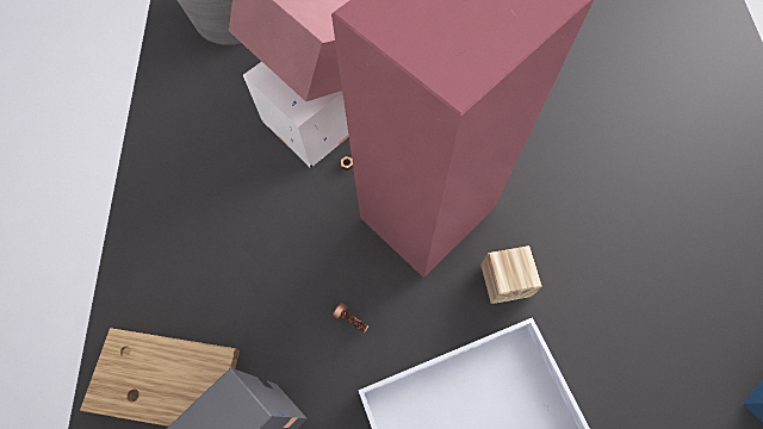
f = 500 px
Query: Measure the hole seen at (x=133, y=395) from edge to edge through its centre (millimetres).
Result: 8
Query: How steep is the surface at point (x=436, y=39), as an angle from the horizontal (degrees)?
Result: 0
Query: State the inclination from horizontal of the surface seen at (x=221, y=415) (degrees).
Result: 0
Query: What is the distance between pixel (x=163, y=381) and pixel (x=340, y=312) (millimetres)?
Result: 128
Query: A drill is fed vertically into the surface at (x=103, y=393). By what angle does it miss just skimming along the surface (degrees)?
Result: 90
